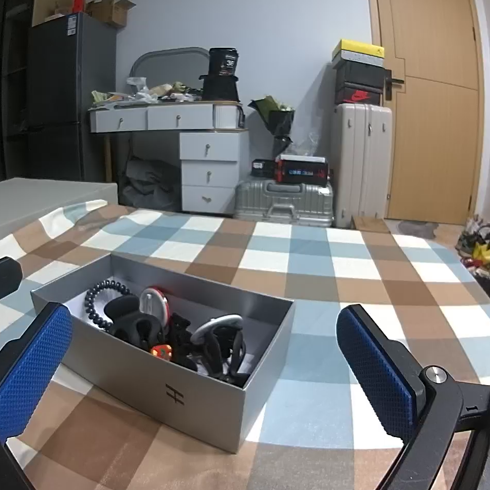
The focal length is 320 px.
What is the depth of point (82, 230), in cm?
53.5
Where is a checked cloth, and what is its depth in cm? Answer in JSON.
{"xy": [102, 463], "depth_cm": 14.1}
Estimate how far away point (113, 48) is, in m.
2.13
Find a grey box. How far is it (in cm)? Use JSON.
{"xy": [204, 407], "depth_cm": 15.3}
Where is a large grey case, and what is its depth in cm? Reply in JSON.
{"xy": [259, 198], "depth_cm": 148.7}
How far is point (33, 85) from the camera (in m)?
1.91
